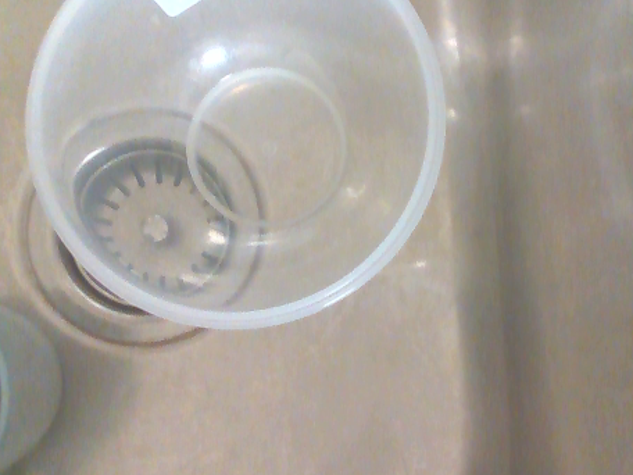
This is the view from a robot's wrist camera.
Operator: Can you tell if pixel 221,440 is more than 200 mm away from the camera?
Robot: Yes.
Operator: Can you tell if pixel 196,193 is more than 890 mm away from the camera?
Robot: No.
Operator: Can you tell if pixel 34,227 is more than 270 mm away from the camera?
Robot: Yes.
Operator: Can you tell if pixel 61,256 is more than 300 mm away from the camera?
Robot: Yes.
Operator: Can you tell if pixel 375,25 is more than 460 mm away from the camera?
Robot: No.
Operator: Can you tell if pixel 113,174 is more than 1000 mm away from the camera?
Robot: No.
